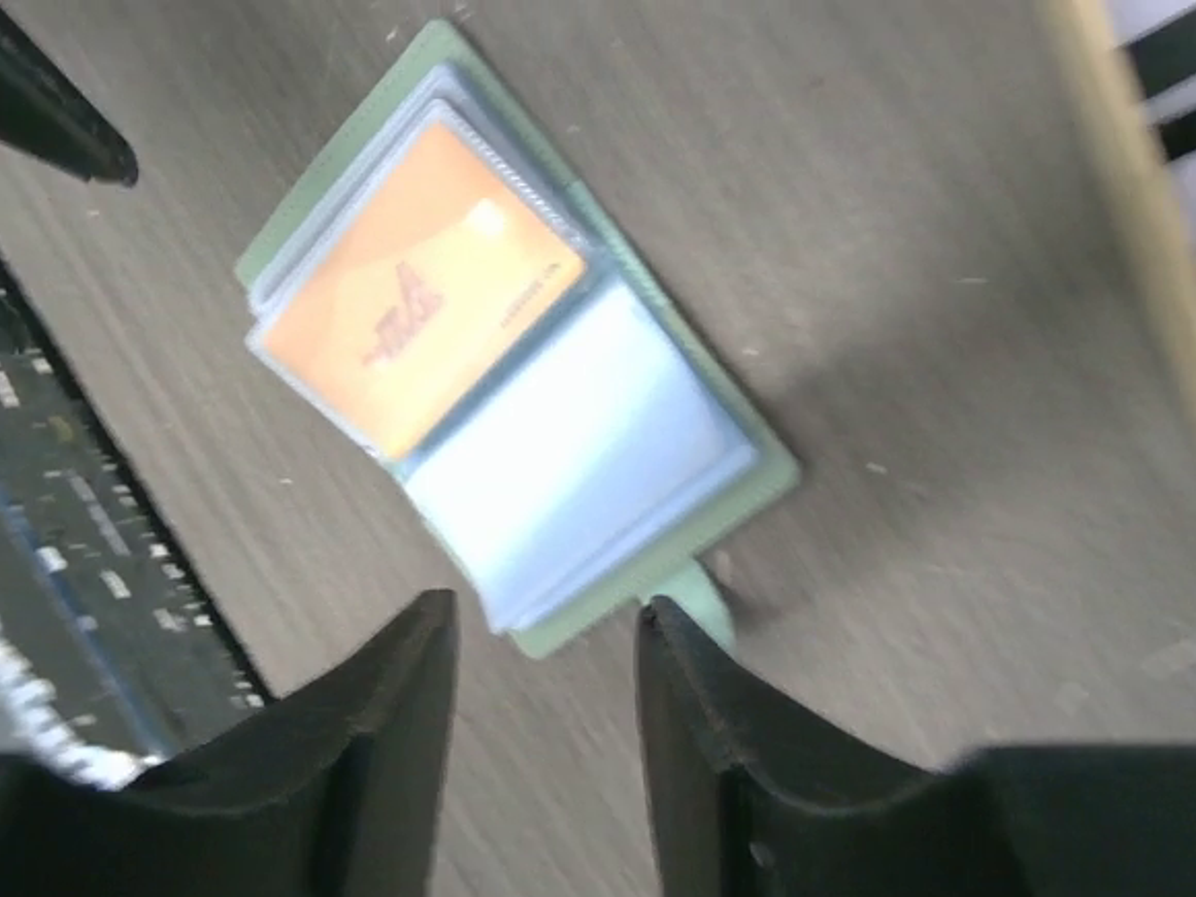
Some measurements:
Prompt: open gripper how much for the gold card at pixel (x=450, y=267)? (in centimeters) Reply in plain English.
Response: The estimated width of the gold card at pixel (x=450, y=267) is 5.6 cm.

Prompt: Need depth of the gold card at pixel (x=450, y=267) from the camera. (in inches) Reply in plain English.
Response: The distance from the camera to the gold card at pixel (x=450, y=267) is 9.6 in.

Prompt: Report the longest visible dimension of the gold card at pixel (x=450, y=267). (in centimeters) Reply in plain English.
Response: The estimated length of the gold card at pixel (x=450, y=267) is 8.5 cm.

